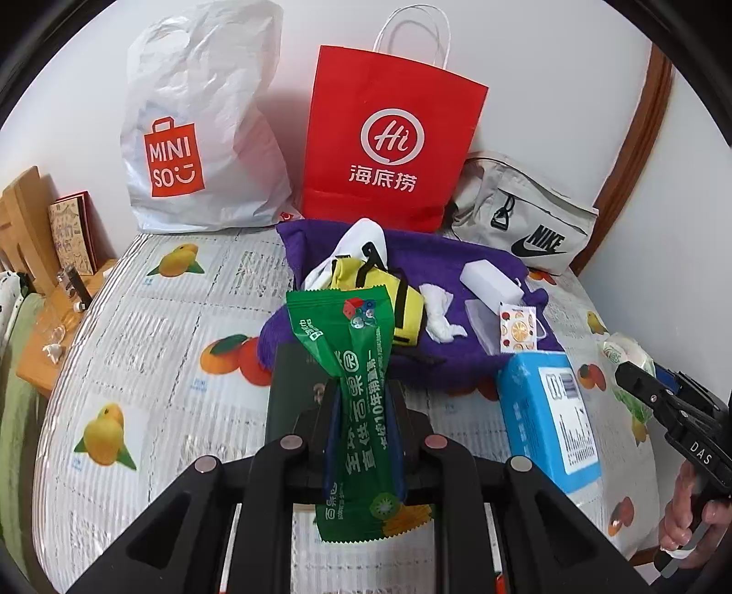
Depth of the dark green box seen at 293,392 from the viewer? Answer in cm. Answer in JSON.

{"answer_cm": 18.3}

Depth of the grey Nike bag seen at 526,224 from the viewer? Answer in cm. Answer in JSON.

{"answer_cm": 40.7}

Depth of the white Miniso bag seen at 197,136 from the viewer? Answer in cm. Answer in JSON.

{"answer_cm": 22.1}

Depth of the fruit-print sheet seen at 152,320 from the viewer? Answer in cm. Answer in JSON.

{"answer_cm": 25.2}

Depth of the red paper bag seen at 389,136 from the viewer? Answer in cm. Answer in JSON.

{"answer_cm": 32.0}

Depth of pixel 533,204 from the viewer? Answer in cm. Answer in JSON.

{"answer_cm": 38.9}

